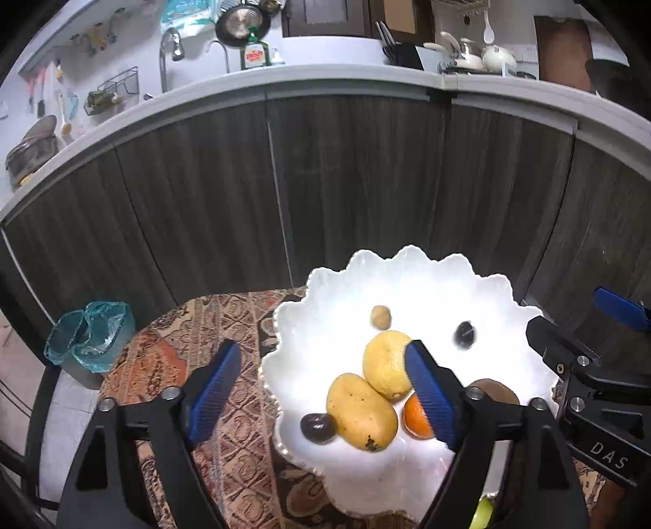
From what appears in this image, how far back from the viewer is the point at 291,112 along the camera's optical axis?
18.22 inches

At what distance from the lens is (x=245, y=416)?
20.9 centimetres

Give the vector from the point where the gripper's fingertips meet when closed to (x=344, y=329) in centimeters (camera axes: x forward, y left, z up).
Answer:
(13.9, -2.4, -2.4)

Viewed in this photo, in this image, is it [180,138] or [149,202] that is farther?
[149,202]

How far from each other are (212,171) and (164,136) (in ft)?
0.511

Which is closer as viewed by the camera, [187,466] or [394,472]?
[187,466]

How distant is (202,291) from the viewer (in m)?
0.716

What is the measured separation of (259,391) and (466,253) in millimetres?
562

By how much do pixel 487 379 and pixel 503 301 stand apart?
108mm

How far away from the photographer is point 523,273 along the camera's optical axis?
14.75 inches

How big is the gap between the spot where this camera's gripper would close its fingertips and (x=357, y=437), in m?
0.097

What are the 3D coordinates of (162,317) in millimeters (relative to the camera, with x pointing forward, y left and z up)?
(312, 236, -60)

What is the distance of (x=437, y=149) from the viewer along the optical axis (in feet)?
1.834

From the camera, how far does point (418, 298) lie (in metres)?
0.287

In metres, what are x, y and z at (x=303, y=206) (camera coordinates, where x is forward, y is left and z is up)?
(0.612, 0.050, 0.176)

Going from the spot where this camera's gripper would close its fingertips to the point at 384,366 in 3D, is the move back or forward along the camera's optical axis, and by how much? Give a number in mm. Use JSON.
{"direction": "forward", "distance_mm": 61}

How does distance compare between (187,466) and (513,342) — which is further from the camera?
(513,342)

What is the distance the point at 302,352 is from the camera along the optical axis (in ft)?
0.748

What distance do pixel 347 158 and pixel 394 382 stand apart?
20.46 inches

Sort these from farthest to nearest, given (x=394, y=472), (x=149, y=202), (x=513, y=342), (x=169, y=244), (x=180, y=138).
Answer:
(x=169, y=244)
(x=149, y=202)
(x=180, y=138)
(x=513, y=342)
(x=394, y=472)

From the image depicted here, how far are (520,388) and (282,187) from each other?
593 millimetres

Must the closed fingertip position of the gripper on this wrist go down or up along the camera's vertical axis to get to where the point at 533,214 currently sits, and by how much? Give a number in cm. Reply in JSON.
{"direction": "up", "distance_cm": 14.6}

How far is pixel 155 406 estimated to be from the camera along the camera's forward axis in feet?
0.190

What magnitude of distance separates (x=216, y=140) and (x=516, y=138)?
0.619 meters

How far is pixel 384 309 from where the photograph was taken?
27.4cm

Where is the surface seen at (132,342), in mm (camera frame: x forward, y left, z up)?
(271, 270, -94)

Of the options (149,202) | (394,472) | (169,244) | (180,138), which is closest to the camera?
(394,472)
